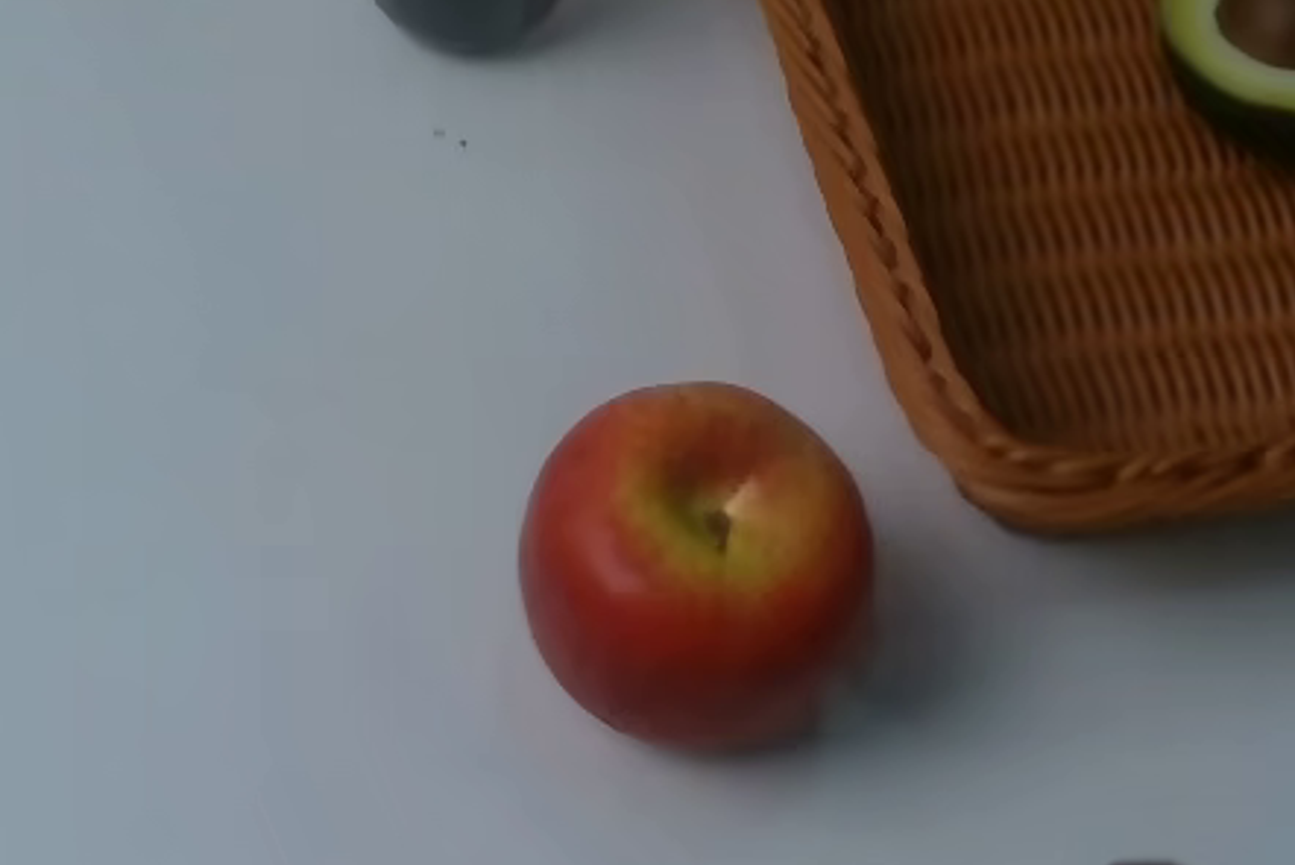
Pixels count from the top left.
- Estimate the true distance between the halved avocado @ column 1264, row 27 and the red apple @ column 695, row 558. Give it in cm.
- 22.5 centimetres
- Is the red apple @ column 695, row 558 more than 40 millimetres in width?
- Yes
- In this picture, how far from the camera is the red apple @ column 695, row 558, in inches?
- 15.0 inches
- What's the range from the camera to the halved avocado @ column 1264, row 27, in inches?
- 18.3 inches
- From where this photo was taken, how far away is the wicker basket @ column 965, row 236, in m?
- 0.485 metres
